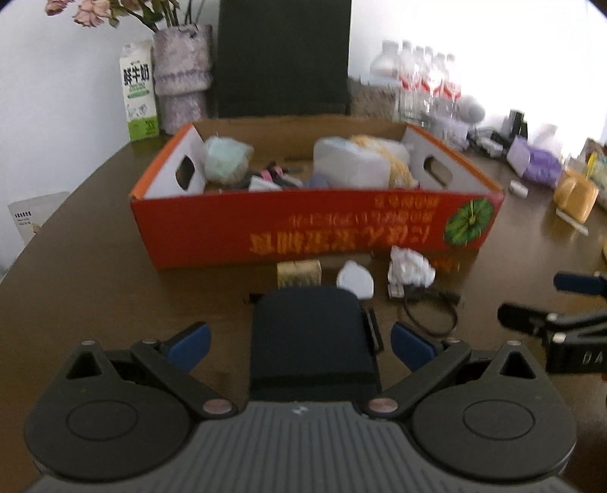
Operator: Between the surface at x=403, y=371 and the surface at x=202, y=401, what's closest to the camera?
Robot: surface at x=202, y=401
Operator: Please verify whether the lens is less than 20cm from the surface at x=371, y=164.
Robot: No.
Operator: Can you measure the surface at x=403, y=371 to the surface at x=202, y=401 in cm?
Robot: 14.4
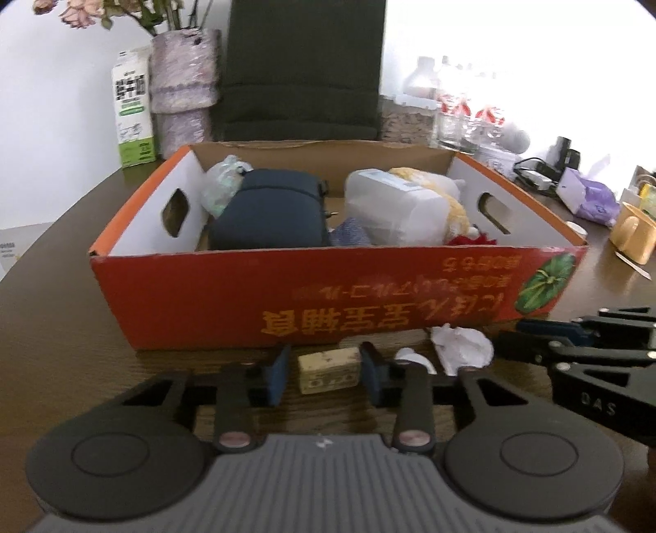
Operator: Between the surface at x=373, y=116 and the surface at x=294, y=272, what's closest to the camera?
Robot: surface at x=294, y=272
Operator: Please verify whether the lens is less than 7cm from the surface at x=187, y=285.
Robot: No.
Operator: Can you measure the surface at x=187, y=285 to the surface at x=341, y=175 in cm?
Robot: 25.5
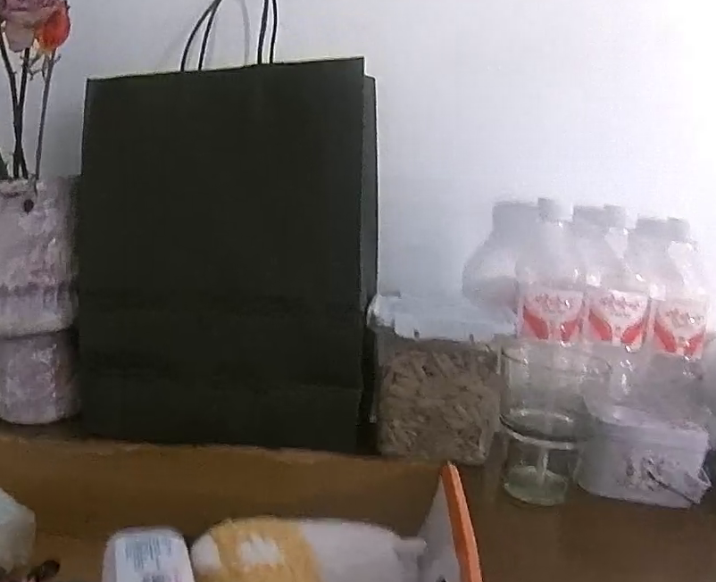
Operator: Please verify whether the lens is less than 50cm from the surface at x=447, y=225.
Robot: No.
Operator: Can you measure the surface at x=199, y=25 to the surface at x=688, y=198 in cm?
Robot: 48.7
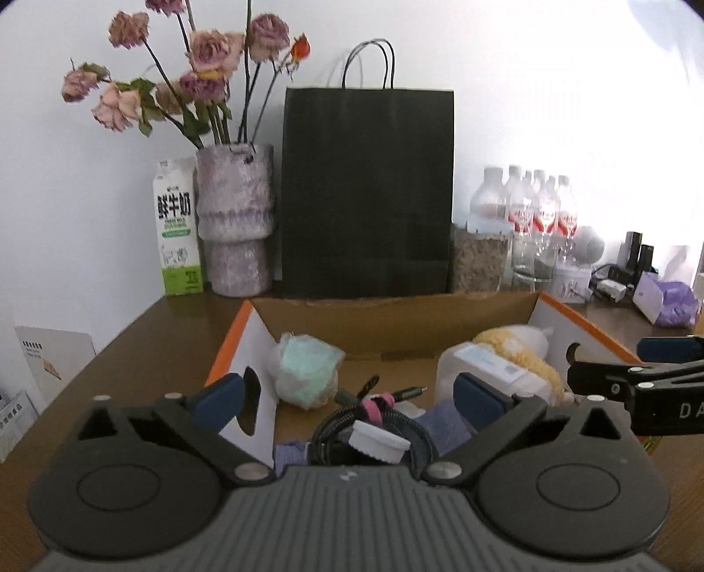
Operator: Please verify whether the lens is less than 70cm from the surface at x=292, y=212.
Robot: Yes.
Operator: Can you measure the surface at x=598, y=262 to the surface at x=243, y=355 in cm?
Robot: 76.2
